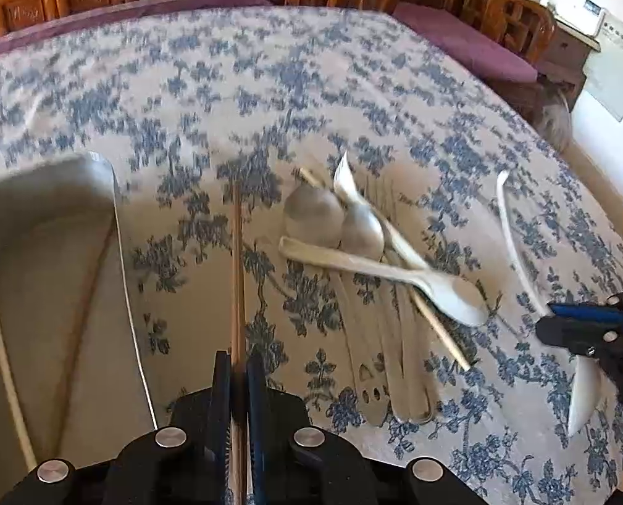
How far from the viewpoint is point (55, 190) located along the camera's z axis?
21.0 centimetres

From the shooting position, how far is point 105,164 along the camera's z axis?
0.205 metres

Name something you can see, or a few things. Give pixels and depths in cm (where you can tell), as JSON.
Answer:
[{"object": "white spoon", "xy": [383, 272], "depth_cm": 24.5}, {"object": "brown chopstick", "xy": [238, 269]}, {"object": "pale chopstick", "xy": [2, 355], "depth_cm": 16.3}]

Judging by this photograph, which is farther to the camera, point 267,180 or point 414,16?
point 414,16

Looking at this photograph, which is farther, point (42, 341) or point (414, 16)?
point (414, 16)

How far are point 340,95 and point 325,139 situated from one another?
93 millimetres

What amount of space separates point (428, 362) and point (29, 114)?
17.73 inches

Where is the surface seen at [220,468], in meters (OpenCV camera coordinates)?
(-0.017, 0.043, 0.065)

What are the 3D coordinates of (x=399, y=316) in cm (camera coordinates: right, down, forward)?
(5.7, 4.0, 23.8)

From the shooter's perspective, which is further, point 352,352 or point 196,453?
point 352,352

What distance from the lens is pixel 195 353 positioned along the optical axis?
0.653ft

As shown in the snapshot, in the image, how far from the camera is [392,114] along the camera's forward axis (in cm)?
39.2

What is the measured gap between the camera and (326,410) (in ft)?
0.634

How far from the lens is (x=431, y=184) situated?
329mm

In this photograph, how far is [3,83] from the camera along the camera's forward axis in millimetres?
359

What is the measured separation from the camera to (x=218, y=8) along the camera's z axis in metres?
0.873

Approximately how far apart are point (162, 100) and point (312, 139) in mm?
162

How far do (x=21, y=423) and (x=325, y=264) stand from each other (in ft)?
0.685
